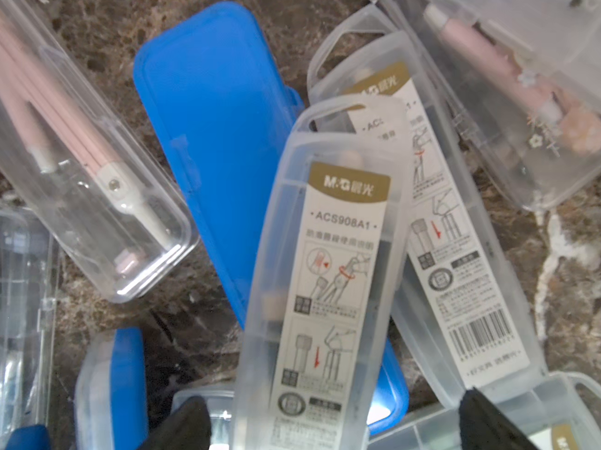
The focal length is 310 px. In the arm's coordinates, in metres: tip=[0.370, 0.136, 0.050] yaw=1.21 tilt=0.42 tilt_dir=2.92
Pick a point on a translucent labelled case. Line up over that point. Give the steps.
Translucent labelled case: at (3, 74)
Going straight down, the gripper lands at: (335, 402)
Offset right in the picture ≈ -0.132 m
Offset up in the picture ≈ 0.105 m
Picture right, in the arm's axes = (cos(yaw), sin(yaw)) = (cos(1.21), sin(1.21)) = (0.353, 0.936)
Picture up, in the arm's axes = (-sin(yaw), cos(yaw)) = (-0.936, 0.353)
Move = offset right × picture right + offset up × picture up = -0.132 × (0.353, 0.936) + 0.105 × (-0.936, 0.353) = (-0.145, -0.086) m
Target = tip + move = (0.370, 0.136) + (-0.145, -0.086) = (0.225, 0.050) m
Length of the move = √((-0.145)² + (-0.086)²) = 0.169 m
Lined up before moving (within 0.02 m)? 0.169 ≥ 0.02, so no
